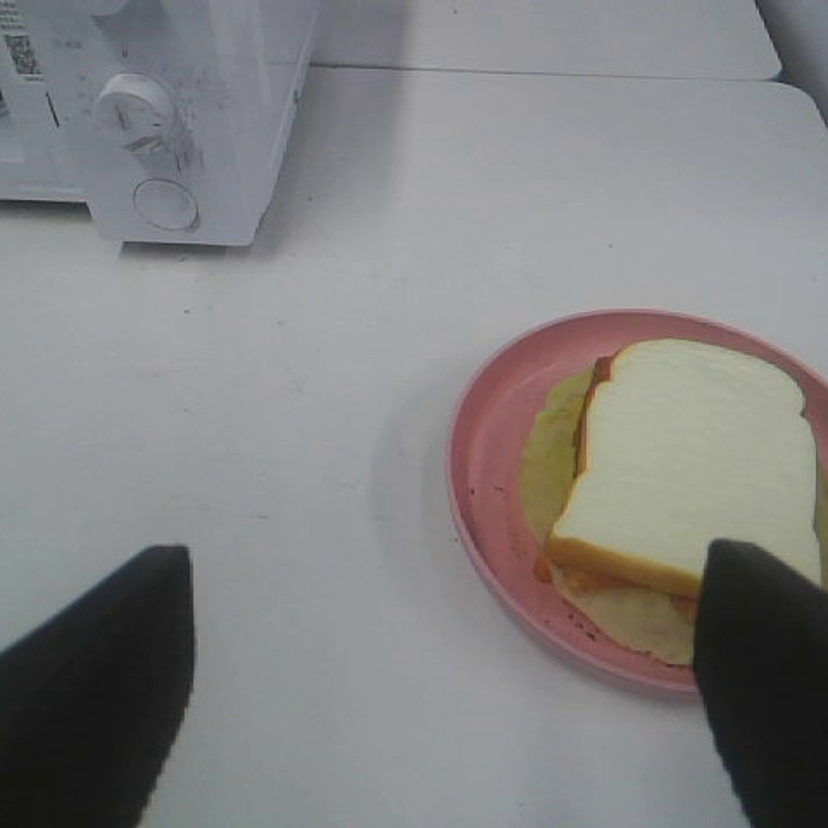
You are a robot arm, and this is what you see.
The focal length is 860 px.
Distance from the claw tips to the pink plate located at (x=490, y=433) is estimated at 12.6 inches.
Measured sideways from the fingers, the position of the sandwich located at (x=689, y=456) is 4.4 inches to the right.
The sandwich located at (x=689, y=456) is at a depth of 14.9 inches.
